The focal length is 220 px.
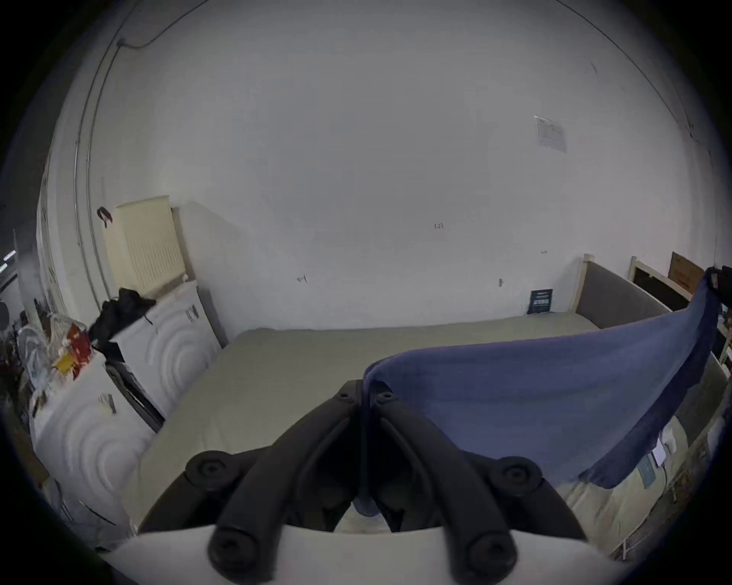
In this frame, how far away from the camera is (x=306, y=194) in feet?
2.732

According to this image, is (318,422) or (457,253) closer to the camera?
(318,422)

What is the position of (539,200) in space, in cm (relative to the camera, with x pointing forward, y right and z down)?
(75.9, 83.3, -44.6)

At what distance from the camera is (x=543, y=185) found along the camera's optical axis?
72.4cm

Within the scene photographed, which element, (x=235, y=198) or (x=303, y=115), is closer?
(x=303, y=115)

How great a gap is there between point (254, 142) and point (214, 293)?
0.838 meters

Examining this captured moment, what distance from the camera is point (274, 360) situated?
847 millimetres

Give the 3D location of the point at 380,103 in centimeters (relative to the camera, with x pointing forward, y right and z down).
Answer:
(65.4, 5.6, -77.6)

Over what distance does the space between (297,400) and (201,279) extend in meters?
0.934

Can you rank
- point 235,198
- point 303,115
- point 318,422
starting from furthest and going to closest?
point 235,198, point 303,115, point 318,422

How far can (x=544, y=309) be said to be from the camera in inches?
38.35

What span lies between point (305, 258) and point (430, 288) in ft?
1.935

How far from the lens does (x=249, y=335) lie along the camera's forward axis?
103.5 cm

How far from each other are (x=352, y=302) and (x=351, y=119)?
32.39 inches

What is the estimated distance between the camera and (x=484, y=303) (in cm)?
98.9

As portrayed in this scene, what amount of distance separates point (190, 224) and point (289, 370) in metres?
0.960

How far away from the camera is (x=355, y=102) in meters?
0.657

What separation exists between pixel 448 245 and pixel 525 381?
2.741 ft

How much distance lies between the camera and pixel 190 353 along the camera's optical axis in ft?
2.671

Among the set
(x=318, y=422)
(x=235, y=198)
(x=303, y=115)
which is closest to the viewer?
(x=318, y=422)

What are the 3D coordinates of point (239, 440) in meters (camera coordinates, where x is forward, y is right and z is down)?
(0.484, -0.388, 0.450)

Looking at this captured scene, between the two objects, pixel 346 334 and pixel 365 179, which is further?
pixel 346 334

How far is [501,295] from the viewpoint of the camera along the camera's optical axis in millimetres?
968
